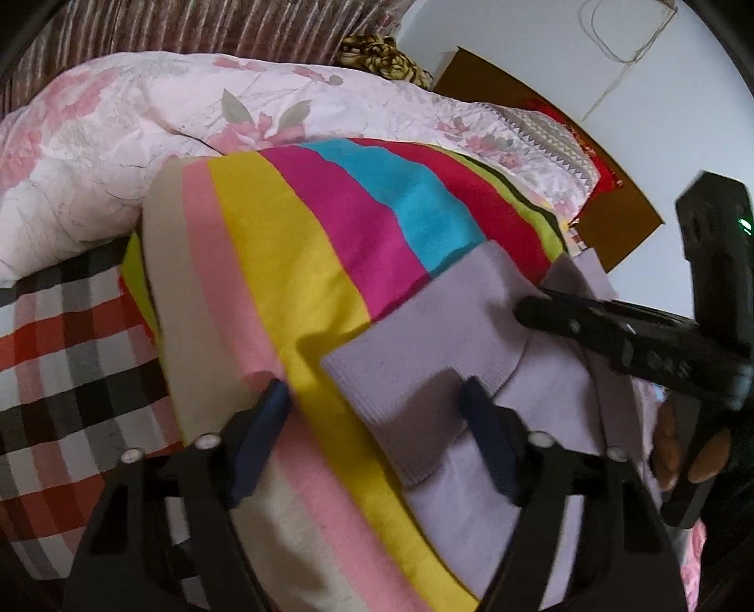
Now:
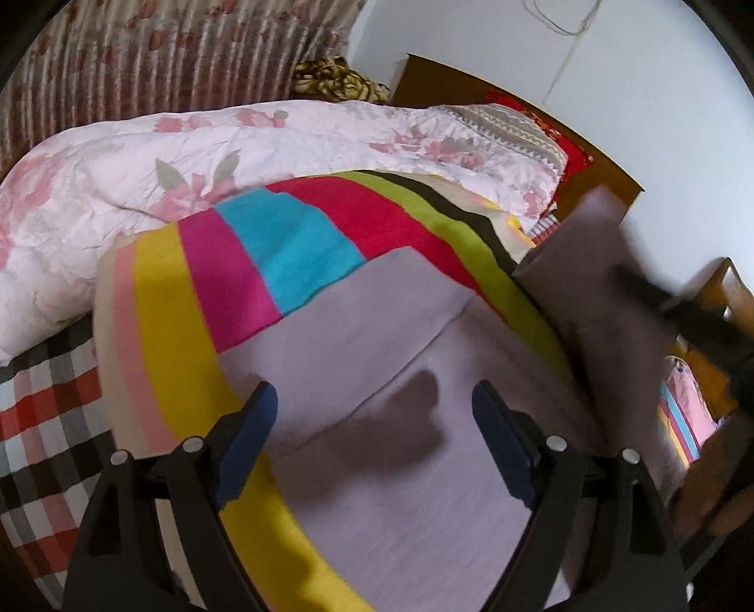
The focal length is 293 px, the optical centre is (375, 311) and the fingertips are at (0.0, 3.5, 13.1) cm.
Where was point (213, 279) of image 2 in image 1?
[331, 211]
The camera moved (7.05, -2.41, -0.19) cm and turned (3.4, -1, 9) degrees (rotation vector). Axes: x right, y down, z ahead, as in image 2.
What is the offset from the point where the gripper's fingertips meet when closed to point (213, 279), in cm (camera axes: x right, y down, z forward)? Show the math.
Match in image 1: (331, 211)
Lens distortion: too large to triangulate
Depth ≈ 15.9 cm
Right of the camera ≈ -9.9 cm
Down from the camera ≈ -1.9 cm
From the fingertips = (right, down, depth) - fingertips = (-9.9, -1.9, 15.9) - (0.0, 3.5, 13.1) = (-9.9, -5.4, 2.8) cm
Would closing now pinch that exact spot? no
